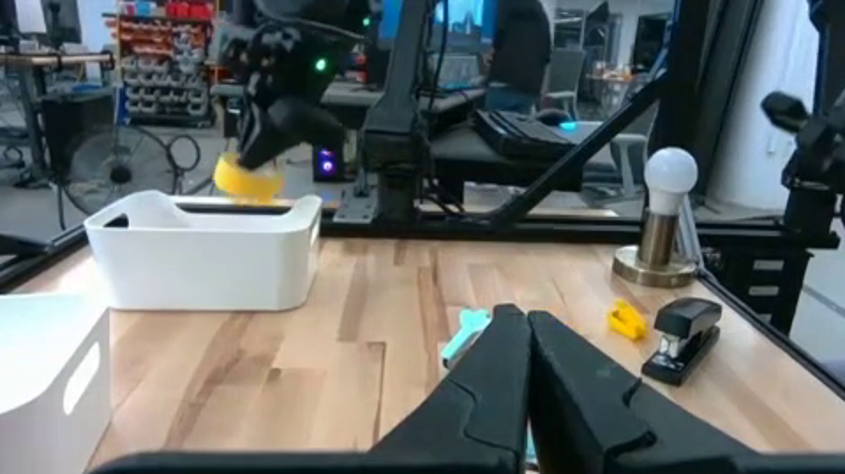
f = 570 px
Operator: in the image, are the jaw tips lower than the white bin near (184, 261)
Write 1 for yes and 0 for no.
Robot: 1.
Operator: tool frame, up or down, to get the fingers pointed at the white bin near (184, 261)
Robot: It's down in the gripper's frame.
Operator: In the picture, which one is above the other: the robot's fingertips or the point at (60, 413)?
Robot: The robot's fingertips appear above the point at (60, 413) in the picture.
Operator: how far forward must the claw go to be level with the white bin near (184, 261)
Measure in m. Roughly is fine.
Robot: About 0.28 metres along the axis.
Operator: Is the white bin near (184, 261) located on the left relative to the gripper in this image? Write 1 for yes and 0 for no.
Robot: 1
